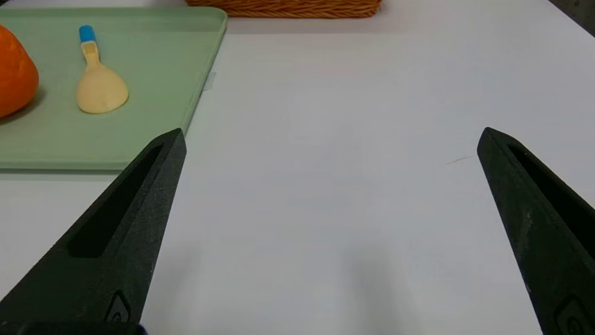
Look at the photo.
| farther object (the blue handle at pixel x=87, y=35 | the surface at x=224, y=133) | the blue handle at pixel x=87, y=35 |
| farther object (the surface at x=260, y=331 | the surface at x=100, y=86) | the surface at x=100, y=86 |
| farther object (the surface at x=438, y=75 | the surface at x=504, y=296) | the surface at x=438, y=75 |
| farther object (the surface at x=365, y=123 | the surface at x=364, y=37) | the surface at x=364, y=37 |
